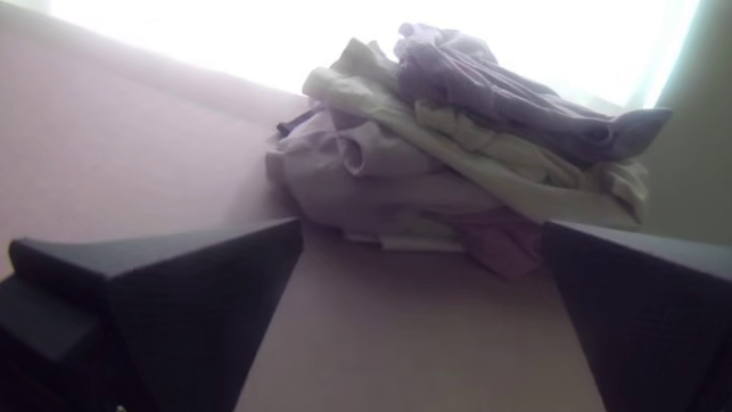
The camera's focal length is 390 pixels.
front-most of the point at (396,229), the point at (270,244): The point at (270,244).
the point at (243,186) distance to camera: 13.1 inches.
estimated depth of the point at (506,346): 10.3 inches.
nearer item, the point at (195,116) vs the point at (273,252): The point at (273,252).
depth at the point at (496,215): 12.2 inches.
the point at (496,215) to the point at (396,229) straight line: 3.3 inches.
